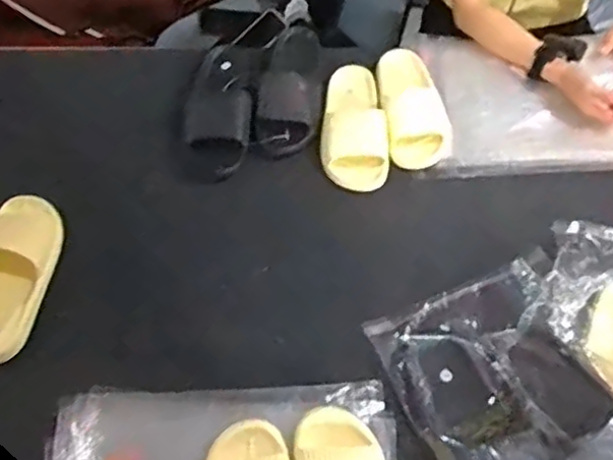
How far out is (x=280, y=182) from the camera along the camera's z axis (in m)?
1.005

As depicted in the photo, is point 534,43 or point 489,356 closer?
point 489,356

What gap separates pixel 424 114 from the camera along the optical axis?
100.0 centimetres

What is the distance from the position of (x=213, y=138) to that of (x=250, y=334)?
1.017 feet

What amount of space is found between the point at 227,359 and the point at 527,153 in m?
0.561

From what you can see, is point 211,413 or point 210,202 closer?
point 211,413

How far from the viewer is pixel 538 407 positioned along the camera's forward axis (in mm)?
746

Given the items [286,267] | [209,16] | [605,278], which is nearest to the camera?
[605,278]

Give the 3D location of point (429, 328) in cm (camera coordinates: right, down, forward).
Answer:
(16.6, 13.2, 85.5)

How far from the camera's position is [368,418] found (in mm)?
785

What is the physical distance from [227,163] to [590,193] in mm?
557

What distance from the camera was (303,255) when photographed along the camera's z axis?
0.972m

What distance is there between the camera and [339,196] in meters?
0.988

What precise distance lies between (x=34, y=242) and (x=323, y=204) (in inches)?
16.94

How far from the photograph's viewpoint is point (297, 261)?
3.188 ft

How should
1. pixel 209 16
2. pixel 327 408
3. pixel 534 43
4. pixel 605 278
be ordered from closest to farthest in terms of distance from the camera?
pixel 327 408 < pixel 605 278 < pixel 534 43 < pixel 209 16

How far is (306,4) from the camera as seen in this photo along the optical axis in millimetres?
1548

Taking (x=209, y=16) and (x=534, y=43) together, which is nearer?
(x=534, y=43)

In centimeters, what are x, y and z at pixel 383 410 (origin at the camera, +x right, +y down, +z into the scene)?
(9.6, 22.3, 78.4)

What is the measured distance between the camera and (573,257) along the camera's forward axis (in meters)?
0.889

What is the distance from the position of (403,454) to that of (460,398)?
3.89 inches

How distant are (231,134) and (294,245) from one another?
20.2cm

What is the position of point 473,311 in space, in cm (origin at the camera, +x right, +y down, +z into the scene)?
(22.6, 11.1, 86.1)
